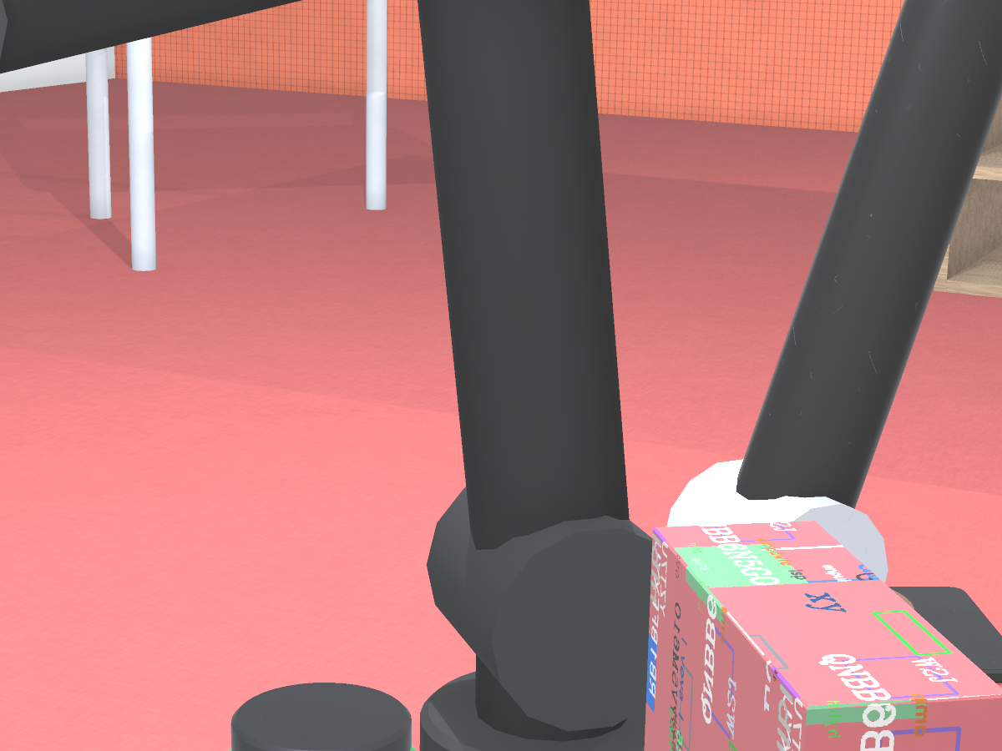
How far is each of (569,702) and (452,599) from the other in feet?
0.270

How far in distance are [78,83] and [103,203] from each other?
186.1cm

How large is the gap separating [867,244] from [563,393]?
19.7 cm

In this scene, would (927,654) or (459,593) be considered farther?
(459,593)

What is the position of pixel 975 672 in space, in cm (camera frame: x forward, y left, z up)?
(57.8, -13.6, -8.5)

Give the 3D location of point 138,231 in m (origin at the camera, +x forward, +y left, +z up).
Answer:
(2.323, 0.418, 0.166)

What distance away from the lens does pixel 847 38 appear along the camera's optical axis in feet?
12.449

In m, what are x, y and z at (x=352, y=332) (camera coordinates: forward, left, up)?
(2.036, 0.150, 0.043)

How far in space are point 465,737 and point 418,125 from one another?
287.7 centimetres

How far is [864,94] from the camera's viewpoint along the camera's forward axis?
3.801 metres

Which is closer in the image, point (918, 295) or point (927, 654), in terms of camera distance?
point (927, 654)

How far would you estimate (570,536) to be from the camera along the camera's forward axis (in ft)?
3.096

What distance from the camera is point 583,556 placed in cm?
94.8

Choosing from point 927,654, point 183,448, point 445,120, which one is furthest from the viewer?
point 183,448

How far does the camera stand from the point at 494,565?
963 millimetres

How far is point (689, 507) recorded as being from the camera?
0.833m

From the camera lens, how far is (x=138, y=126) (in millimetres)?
2294

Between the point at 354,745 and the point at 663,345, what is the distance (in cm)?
122.9

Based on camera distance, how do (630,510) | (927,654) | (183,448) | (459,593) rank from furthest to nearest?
(183,448) → (630,510) → (459,593) → (927,654)

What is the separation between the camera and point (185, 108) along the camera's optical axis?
3.988m

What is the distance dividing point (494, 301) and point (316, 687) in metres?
0.197

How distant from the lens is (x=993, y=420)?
1.742 meters
